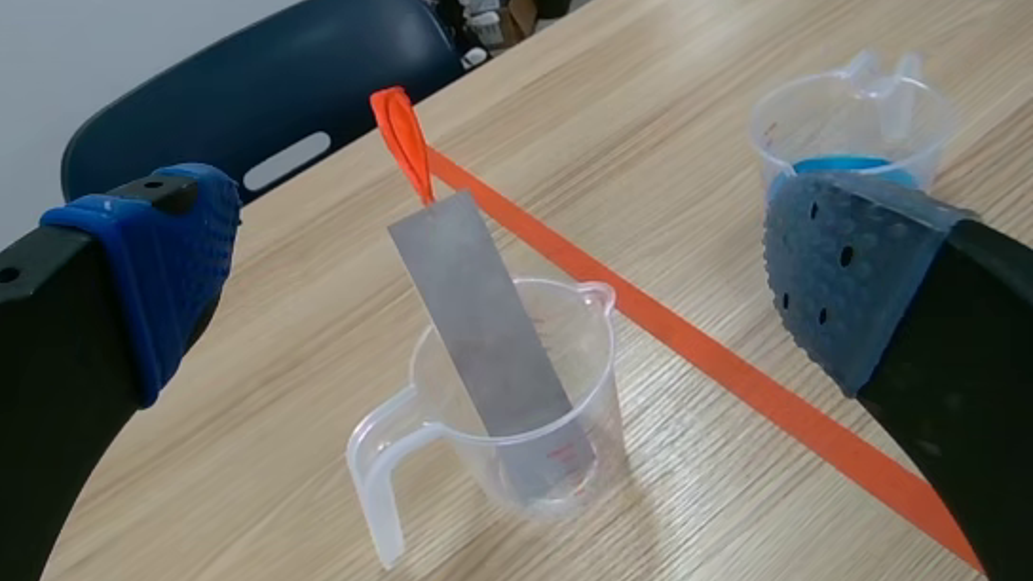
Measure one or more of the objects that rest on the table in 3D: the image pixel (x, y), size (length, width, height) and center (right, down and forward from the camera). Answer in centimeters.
1. clear plastic measuring cup: [553, 469], [13.0, 8.3, 8.8], [-0.9, 6.4, 36.3] cm

